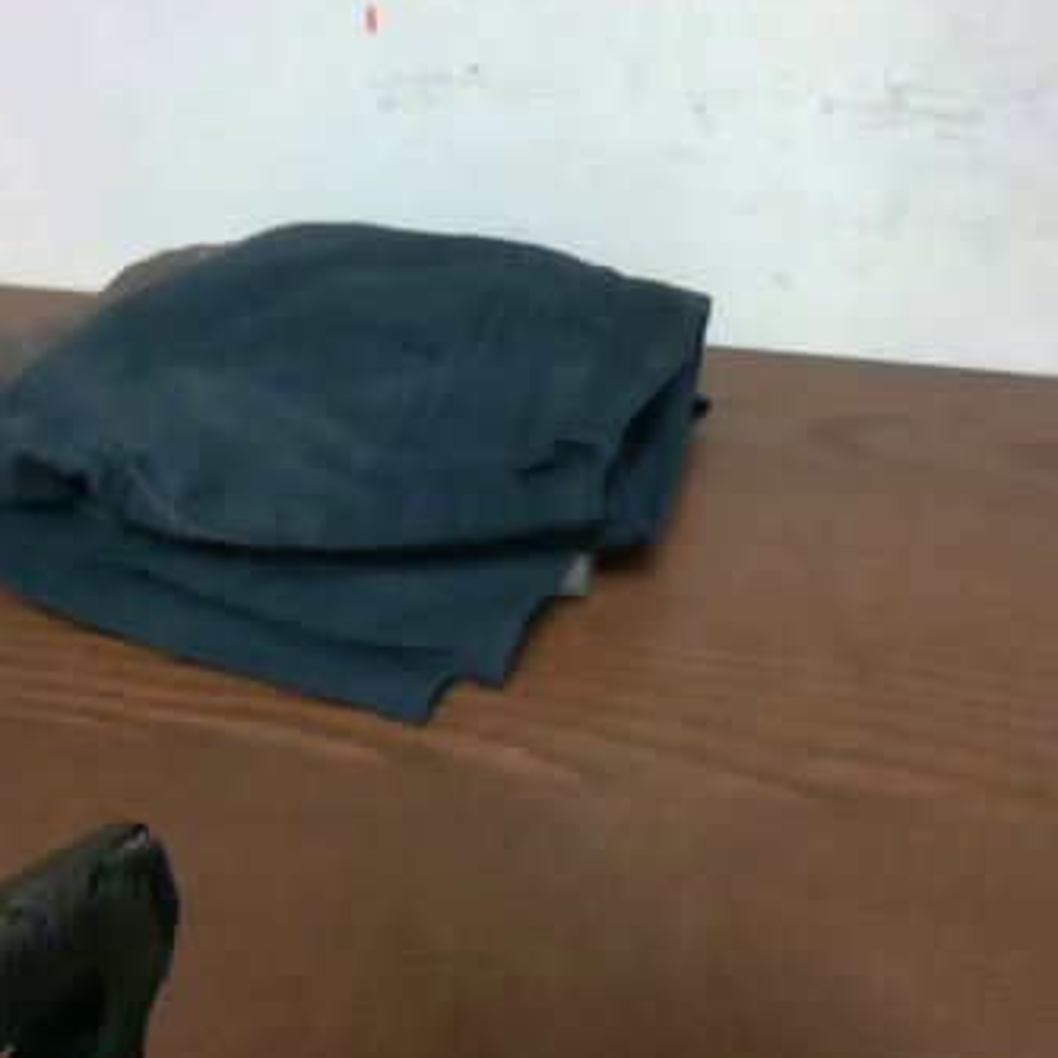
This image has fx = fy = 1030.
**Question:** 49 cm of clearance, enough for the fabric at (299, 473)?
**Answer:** yes

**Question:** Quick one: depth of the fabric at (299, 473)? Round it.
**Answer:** roughly 38 cm

